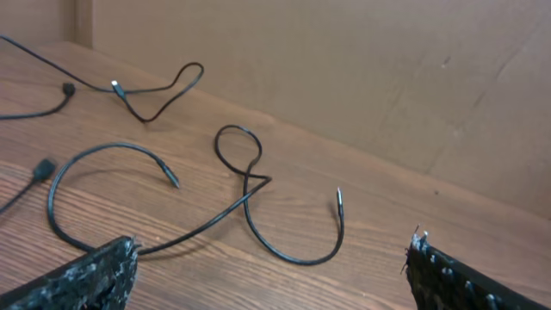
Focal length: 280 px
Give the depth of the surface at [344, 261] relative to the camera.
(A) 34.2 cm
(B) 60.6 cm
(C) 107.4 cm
(A)
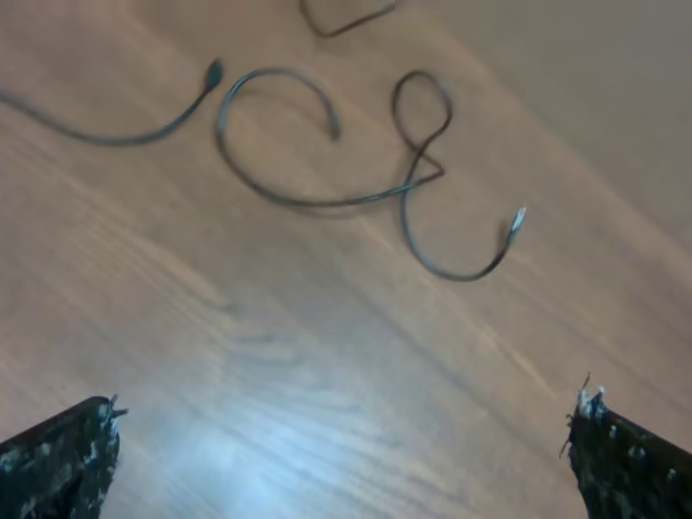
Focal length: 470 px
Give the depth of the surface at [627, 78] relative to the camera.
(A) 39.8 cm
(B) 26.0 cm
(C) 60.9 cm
(C)
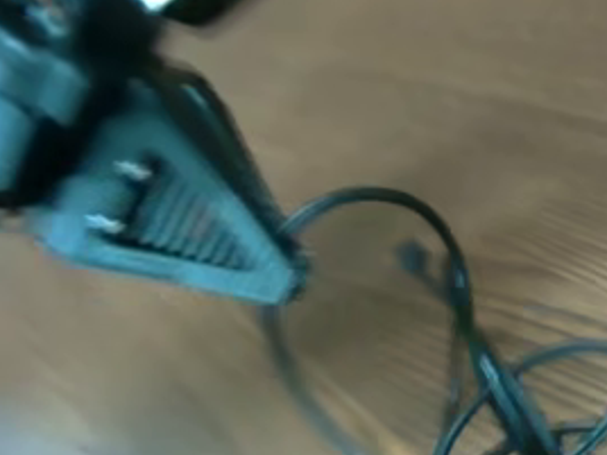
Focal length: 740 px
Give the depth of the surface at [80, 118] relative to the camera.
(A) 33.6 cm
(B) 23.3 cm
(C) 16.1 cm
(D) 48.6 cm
(B)
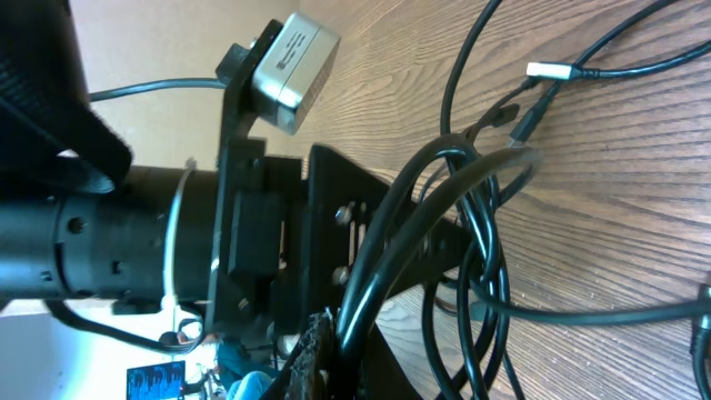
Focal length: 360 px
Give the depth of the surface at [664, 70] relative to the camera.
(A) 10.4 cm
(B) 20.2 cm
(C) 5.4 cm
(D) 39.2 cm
(B)
